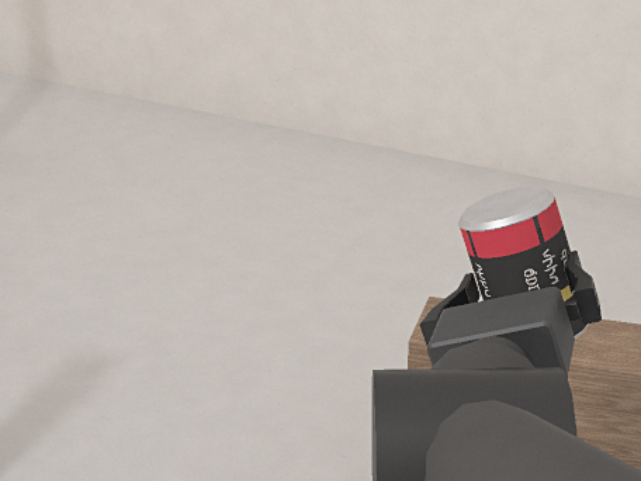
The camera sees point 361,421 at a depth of 2477 millimeters.
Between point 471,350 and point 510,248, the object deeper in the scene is point 510,248.
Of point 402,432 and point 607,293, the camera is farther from point 607,293.
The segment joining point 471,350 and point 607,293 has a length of 2183 millimeters.
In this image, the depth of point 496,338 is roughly 834 millimeters.
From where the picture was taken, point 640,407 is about 1927 millimeters away.
